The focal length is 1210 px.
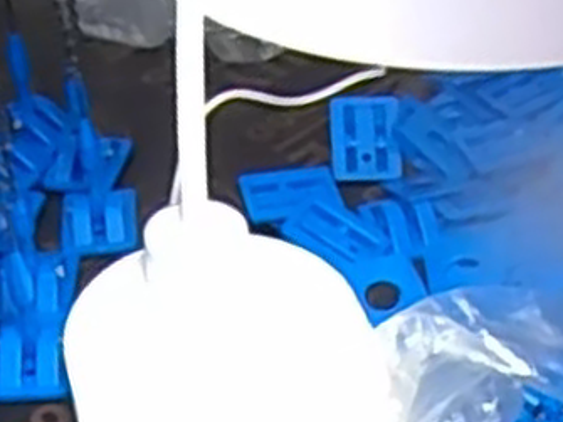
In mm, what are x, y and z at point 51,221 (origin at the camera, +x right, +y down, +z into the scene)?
(-110, 5, 588)

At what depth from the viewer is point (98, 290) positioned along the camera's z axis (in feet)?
1.667

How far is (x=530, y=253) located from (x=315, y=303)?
11.0cm

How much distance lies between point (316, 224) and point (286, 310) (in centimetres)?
7.1

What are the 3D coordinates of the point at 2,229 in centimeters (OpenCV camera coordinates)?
(-13.0, 0.9, 57.6)

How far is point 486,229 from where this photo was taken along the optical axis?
565mm

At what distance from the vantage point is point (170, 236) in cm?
49.5

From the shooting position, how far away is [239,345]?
48.9 cm

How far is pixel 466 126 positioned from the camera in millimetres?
631

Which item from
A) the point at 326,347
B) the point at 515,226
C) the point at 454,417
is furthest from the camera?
the point at 515,226

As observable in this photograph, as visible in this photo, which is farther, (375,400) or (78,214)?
(78,214)

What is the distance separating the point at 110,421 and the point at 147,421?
14 millimetres

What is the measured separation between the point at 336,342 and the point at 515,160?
0.562ft

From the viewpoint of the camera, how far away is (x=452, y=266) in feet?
1.810

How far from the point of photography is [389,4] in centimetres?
13.1

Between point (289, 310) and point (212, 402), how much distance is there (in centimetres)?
5.6

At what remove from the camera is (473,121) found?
0.635 m

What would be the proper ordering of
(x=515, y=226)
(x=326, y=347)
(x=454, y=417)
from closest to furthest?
(x=454, y=417) → (x=326, y=347) → (x=515, y=226)

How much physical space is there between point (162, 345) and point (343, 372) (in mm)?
73

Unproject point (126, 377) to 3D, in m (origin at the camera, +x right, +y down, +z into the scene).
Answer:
(-0.060, 0.064, 0.472)

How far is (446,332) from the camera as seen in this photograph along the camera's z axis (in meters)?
0.422

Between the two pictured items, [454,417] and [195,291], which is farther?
[195,291]

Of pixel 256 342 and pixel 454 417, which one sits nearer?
pixel 454 417
